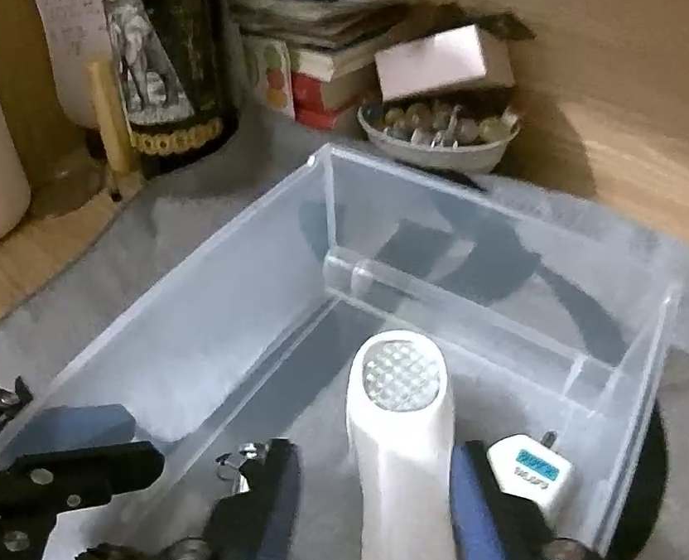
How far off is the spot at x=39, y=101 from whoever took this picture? 14.7 in
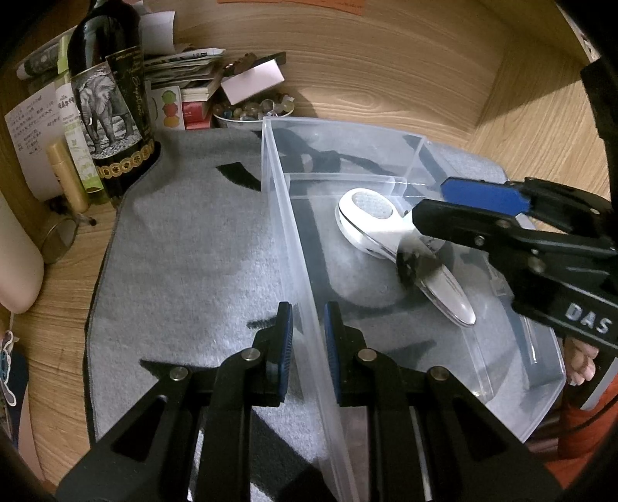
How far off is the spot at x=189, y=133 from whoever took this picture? 8.5 in
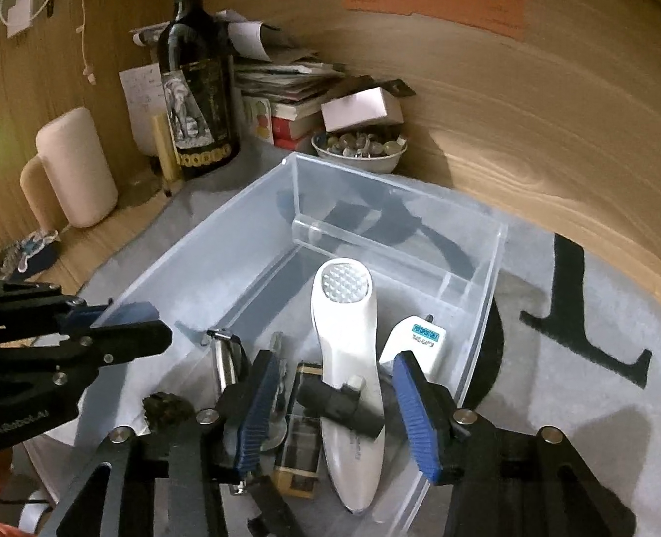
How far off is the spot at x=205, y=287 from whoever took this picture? 7.3 in
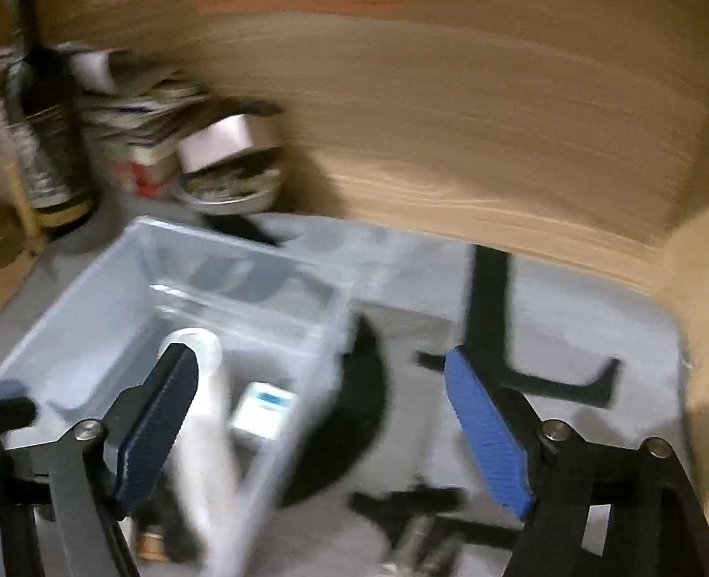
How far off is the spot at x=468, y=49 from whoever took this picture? 10.9 in
